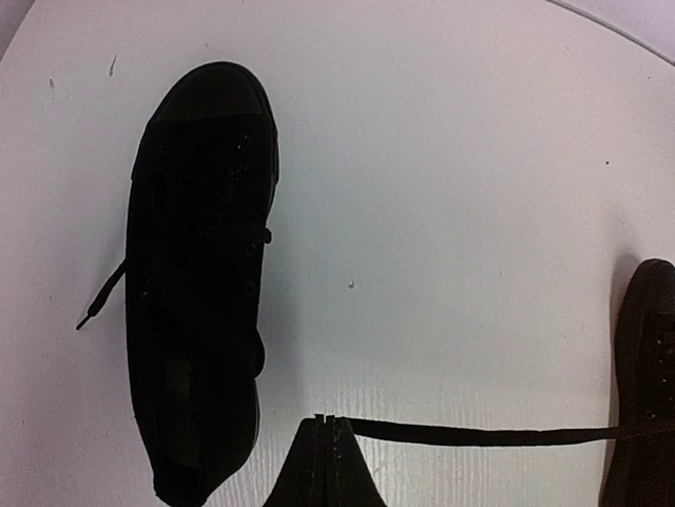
1. depth from camera for pixel <510, 116>
(1) 5.8 inches
(2) 10.8 inches
(2)
2. I wonder if pixel <162, 377> is further away from the camera than pixel <65, 297>.
(1) No
(2) Yes
(1)
3. Report the point-to-point distance between pixel <510, 116> and pixel <65, 297>.
(1) 32.3 inches
(2) 14.7 inches
(2)
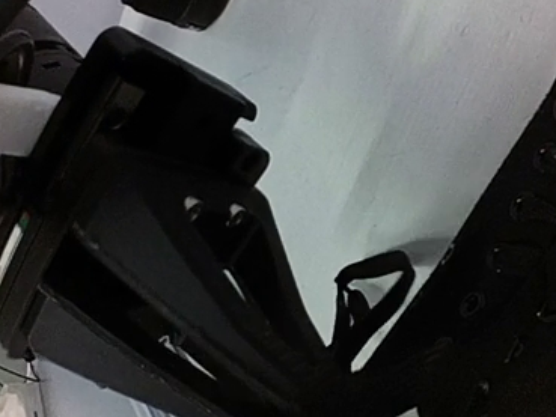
4. depth from camera for pixel <98, 202>
(1) 7.2 inches
(2) 4.6 inches
(2)
5. I wonder if pixel <327, 18> is further away from the camera than pixel <460, 210>.
(1) No
(2) Yes
(2)
6. Report the point-to-point distance between pixel <27, 383> and pixel <460, 210>.
(1) 47.0 inches
(2) 31.6 inches
(2)
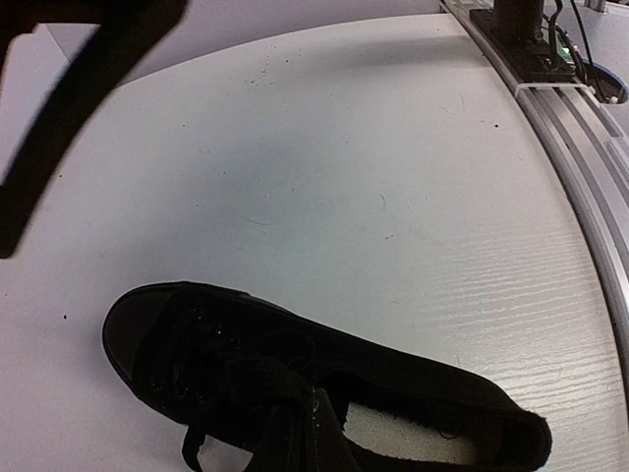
7. depth from camera for pixel <51, 41>
(1) 5.0 inches
(2) 19.7 inches
(3) 10.0 inches
(2)
8. I wonder if pixel <436, 388> is further away from the camera than pixel <136, 370>.
(1) Yes
(2) No
(2)
9. Report the point-to-point distance between pixel <436, 388> and pixel <382, 62>.
(1) 3.9 inches
(2) 6.0 inches
(3) 14.2 inches
(4) 9.3 inches
(3)
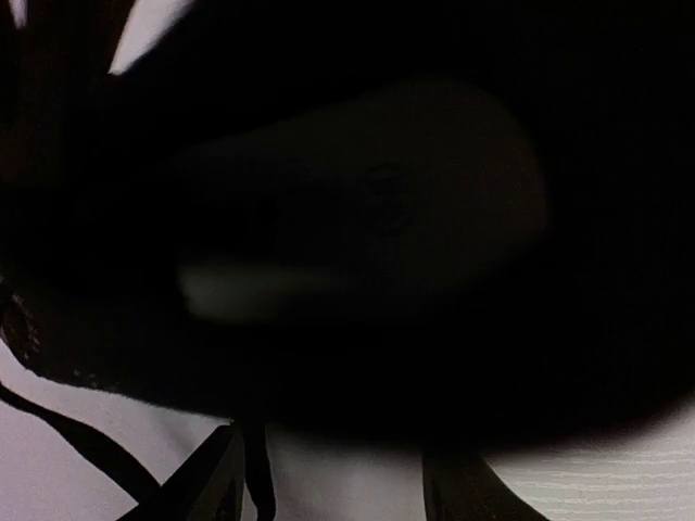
10. depth from camera for pixel <213, 480>
(1) 5.6 inches
(2) 2.8 inches
(2)
11. I wonder if pixel <64, 410> is further away from the camera than pixel <538, 483>.
(1) Yes
(2) No
(1)
12. Report the point-to-point distance between pixel <422, 228> and pixel <277, 302>.
(1) 2.3 inches
(2) 4.0 inches
(1)
